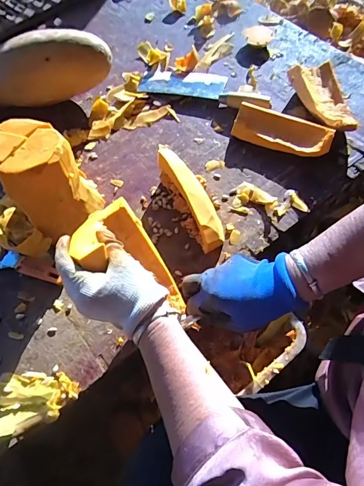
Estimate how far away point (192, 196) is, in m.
0.566
